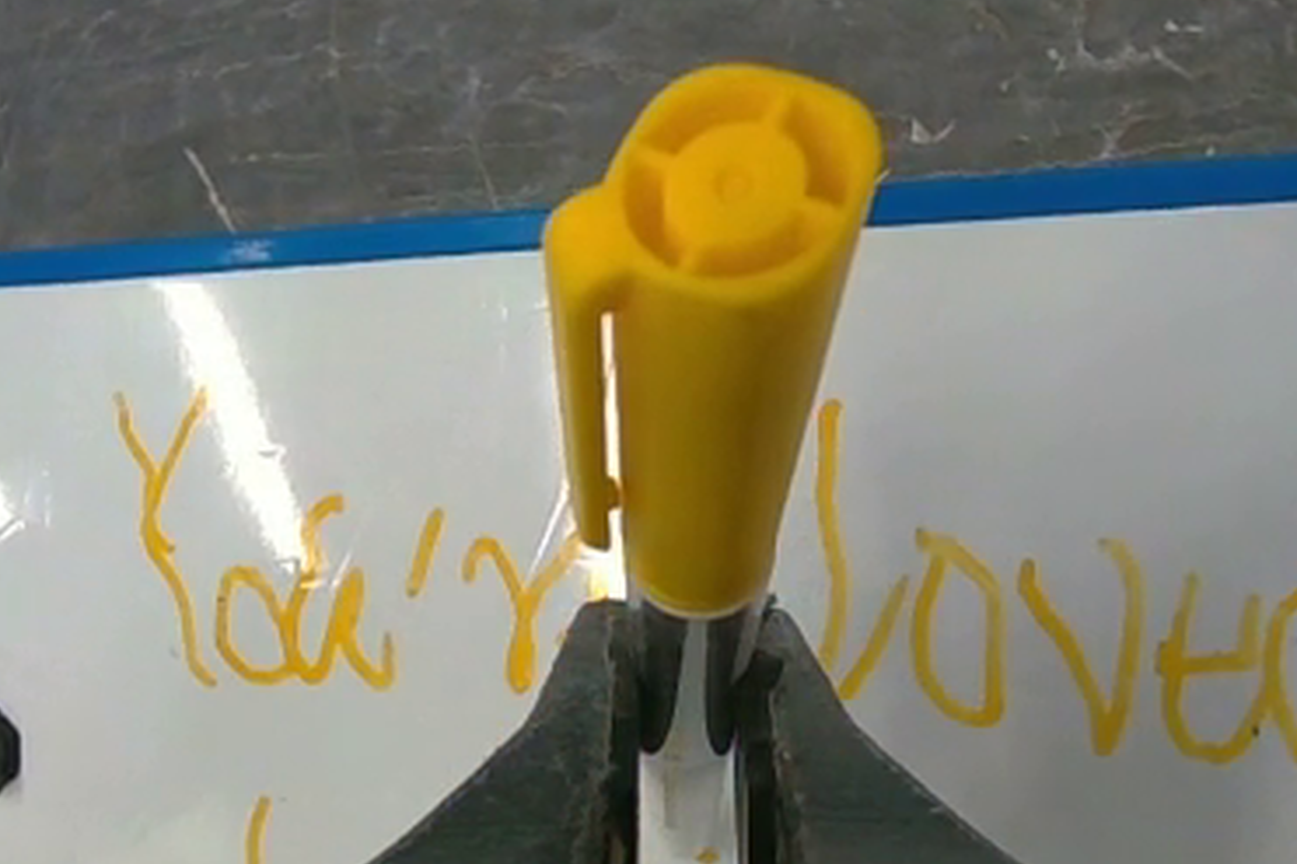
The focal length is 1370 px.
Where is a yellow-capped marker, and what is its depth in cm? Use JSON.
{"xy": [714, 232], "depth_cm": 6.2}
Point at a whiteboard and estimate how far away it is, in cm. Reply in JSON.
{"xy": [1253, 484], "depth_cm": 17.7}
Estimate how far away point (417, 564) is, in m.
0.217
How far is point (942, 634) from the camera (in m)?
0.194
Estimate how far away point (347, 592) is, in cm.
22.1
